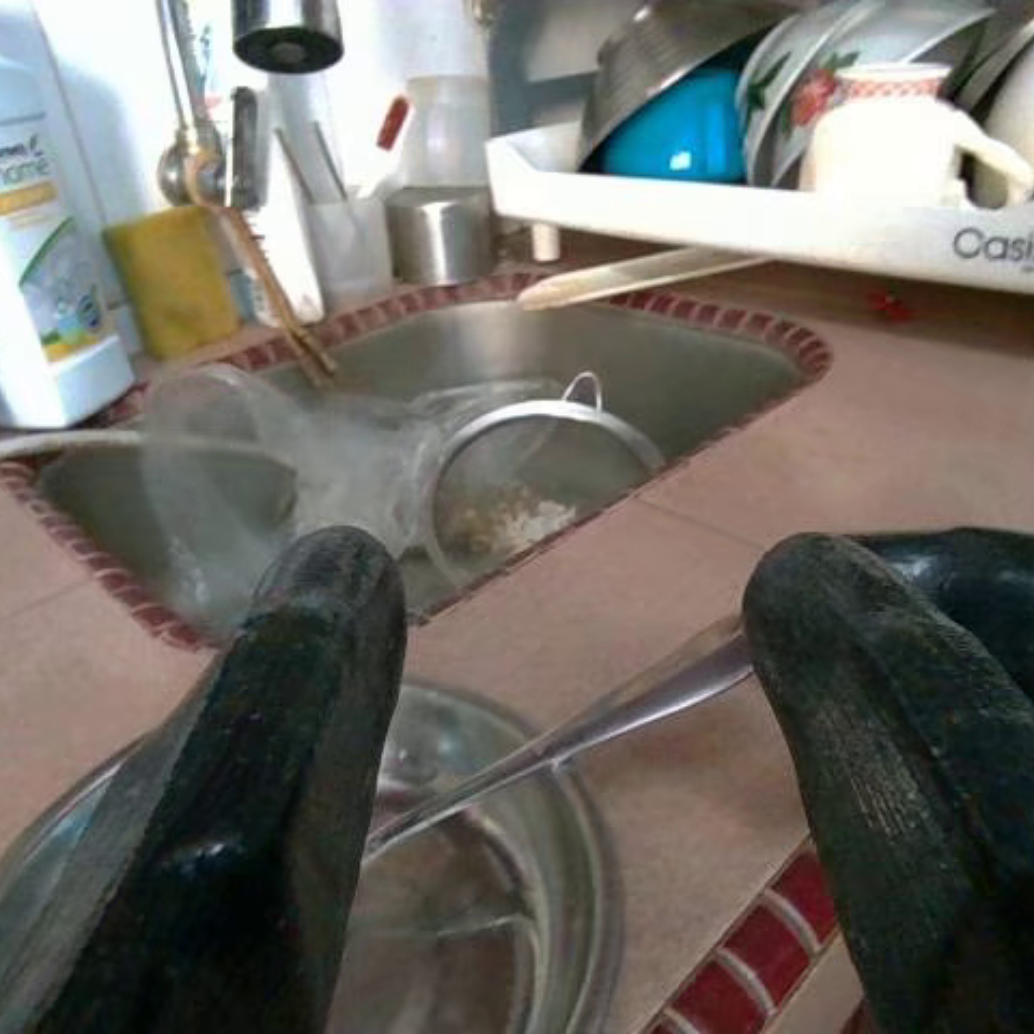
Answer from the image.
For the yellow sponge at column 164, row 253, the width is 6.4 cm.
Looking through the camera, the yellow sponge at column 164, row 253 is about 57.6 cm away.
